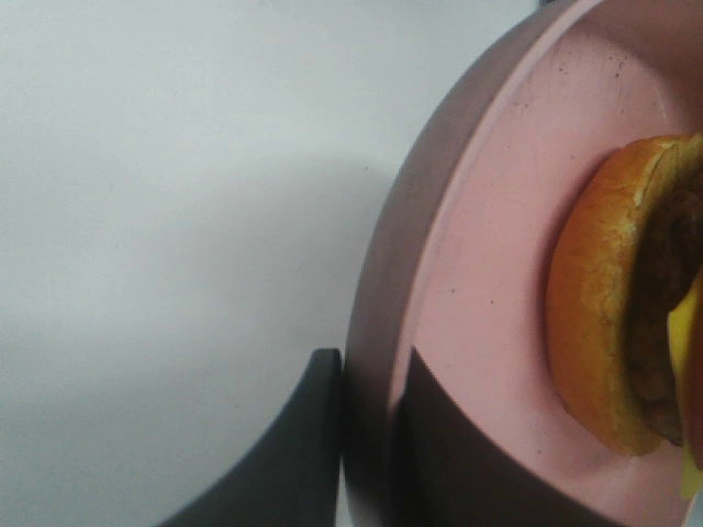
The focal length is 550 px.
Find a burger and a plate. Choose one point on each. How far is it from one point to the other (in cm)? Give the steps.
Burger: pixel (615, 318), depth ≈ 14.6 cm
Plate: pixel (483, 253), depth ≈ 14.5 cm
Gap across the image ≈ 3.9 cm
Depth gap = 14.6 - 14.5 = 0.1 cm
Distance = sqrt(gap across the image^2 + depth gap^2) = sqrt(3.9^2 + 0.1^2) = 3.9 cm
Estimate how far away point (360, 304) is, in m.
0.10
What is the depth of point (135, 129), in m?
0.22
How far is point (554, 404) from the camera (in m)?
0.17
